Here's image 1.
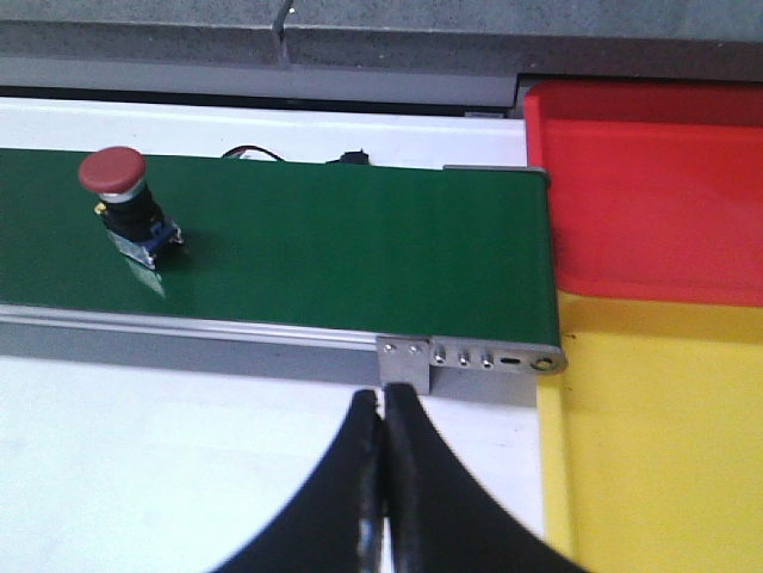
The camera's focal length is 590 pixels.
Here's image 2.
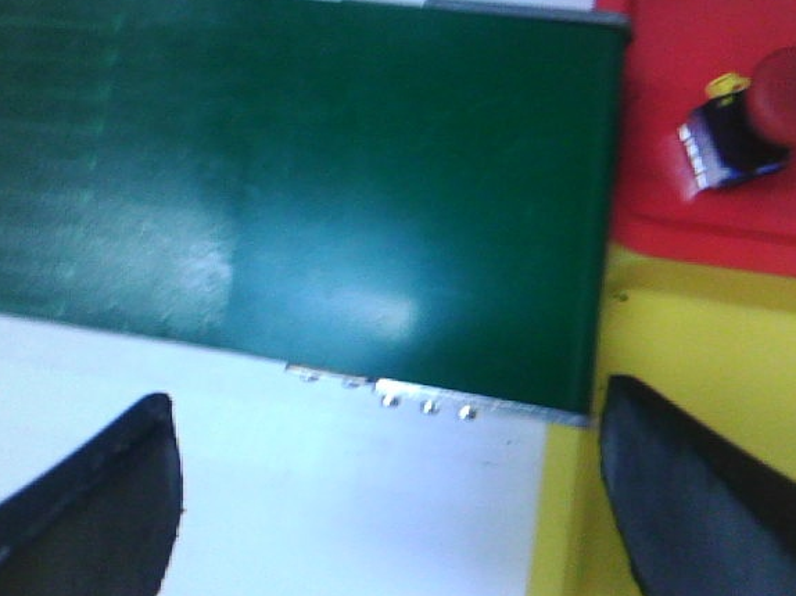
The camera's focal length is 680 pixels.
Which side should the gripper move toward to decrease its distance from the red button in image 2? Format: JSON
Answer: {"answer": "right"}
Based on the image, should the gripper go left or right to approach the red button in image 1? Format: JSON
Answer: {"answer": "left"}
